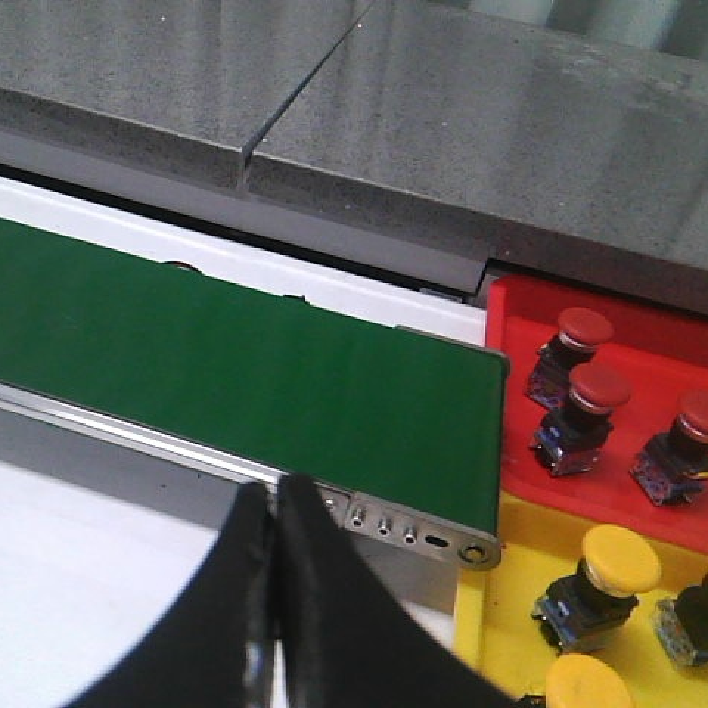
Along the approach direction, how far must the gripper still advance to reach the yellow button located at (623, 561)?
=> 20 cm
Which way should you move, and how far in each direction, so you point directly at the yellow button located at (623, 561)?
=> Right by 17 cm and down by 16 cm
How far is the yellow tray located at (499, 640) from where the picture was taken?
=> 40 cm
Before grasping, in my camera's picture, do I need to go up or down to point straight at the yellow tray?
=> Down
teleop check: sideways distance from claw to the yellow tray?
=> Right by 12 cm
